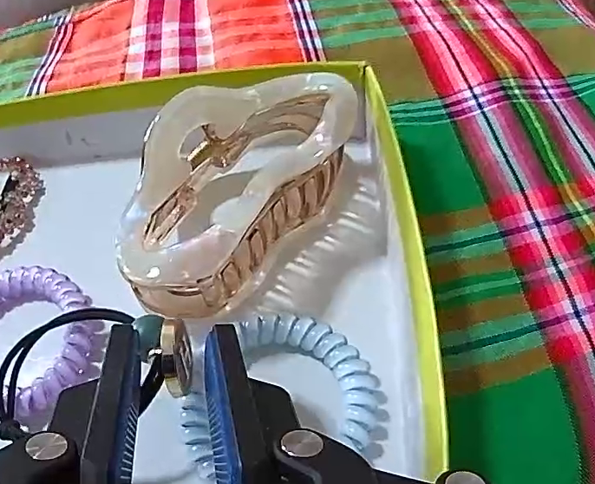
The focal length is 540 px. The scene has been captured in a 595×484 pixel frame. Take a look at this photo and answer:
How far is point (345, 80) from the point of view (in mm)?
167

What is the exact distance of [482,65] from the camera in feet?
0.728

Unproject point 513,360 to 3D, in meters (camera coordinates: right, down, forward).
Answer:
(0.066, 0.035, 0.148)

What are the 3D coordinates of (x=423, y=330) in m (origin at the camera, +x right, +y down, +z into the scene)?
(0.031, 0.021, 0.124)

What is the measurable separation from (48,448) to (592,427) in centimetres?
14.1

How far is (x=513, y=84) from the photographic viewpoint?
213 mm

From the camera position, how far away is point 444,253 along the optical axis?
0.172 metres

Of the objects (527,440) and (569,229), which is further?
(569,229)

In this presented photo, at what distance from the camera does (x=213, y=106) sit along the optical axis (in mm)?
157

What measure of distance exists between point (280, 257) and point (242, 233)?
32 millimetres

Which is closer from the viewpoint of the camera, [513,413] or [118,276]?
[513,413]

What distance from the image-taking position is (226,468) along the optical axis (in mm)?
78

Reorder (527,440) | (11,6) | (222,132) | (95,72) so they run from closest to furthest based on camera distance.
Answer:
(527,440) → (222,132) → (95,72) → (11,6)

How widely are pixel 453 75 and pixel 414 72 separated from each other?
0.018 meters

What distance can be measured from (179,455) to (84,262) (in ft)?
0.254

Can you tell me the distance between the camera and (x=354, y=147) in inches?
7.80

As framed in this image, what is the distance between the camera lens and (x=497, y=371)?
0.146 m
